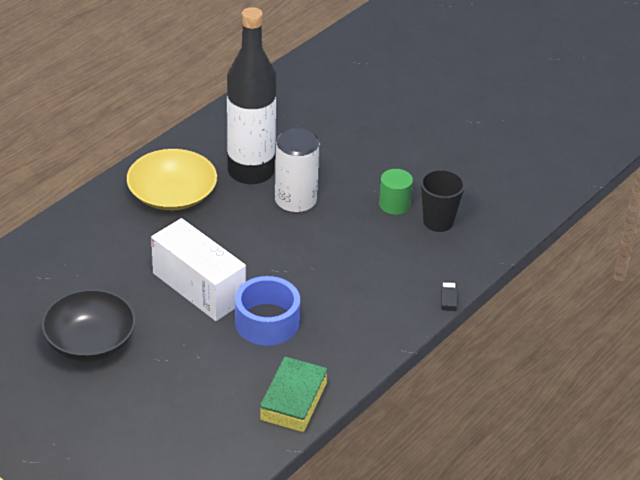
Q1. Tell me how far it is between the can at (296, 170) and point (194, 285).
A1. 0.26 m

Q2. depth of the bottle at (251, 107)
A2. 2.37 m

Q3. Which lies at the greater depth: point (168, 119) or the cylinder at (395, 191)?
A3. point (168, 119)

Q4. How far into the scene is the can at (296, 170), counting from the camera?
A4. 2.37 m

Q5. Camera-to-point (103, 455) range?
A5. 2.06 m

